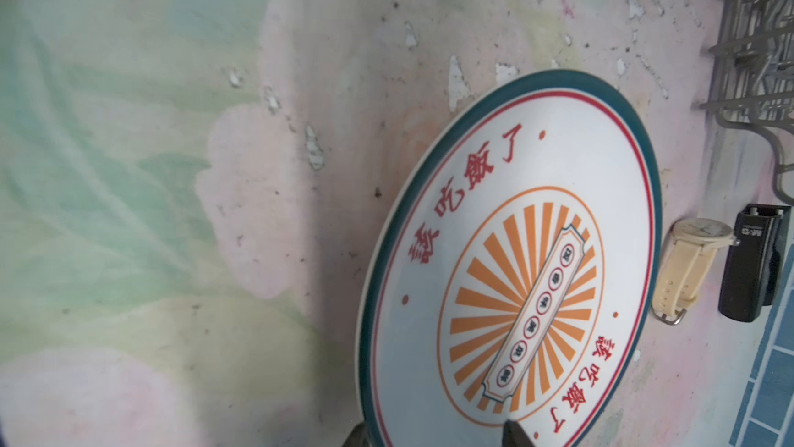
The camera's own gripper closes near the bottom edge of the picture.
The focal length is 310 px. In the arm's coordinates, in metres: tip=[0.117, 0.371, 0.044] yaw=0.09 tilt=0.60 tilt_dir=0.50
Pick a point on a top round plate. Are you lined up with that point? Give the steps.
Top round plate: at (512, 273)
Spot straight below the gripper: (405, 403)
Offset right in the image ≈ 0.057 m
Offset up in the image ≈ 0.034 m
Image right, in the arm's axes = (cos(yaw), sin(yaw)) = (cos(0.09), sin(0.09)) = (0.996, 0.090)
Image up, in the arm's axes = (-sin(yaw), cos(yaw)) = (-0.090, 0.996)
Move = offset right * image right + offset up * image up = 0.057 * (0.996, 0.090) + 0.034 * (-0.090, 0.996) = (0.054, 0.039) m
Target = tip + move = (0.117, 0.371) + (0.054, 0.039) = (0.171, 0.410) m
Length of the move = sqrt(0.054^2 + 0.039^2) = 0.067 m
Lined up (within 0.02 m)? 0.067 >= 0.02, so no
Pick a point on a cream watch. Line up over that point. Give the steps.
Cream watch: at (701, 235)
Spot straight below the gripper: (405, 403)
Offset right in the image ≈ 0.227 m
Offset up in the image ≈ 0.038 m
Image right, in the arm's axes = (cos(yaw), sin(yaw)) = (cos(0.09), sin(0.09)) = (0.996, 0.090)
Image up, in the arm's axes = (-sin(yaw), cos(yaw)) = (-0.090, 0.996)
Move = offset right * image right + offset up * image up = 0.227 * (0.996, 0.090) + 0.038 * (-0.090, 0.996) = (0.223, 0.058) m
Target = tip + move = (0.117, 0.371) + (0.223, 0.058) = (0.340, 0.429) m
Length of the move = sqrt(0.223^2 + 0.058^2) = 0.230 m
Lined up before the move (within 0.02 m)? 0.230 >= 0.02, so no
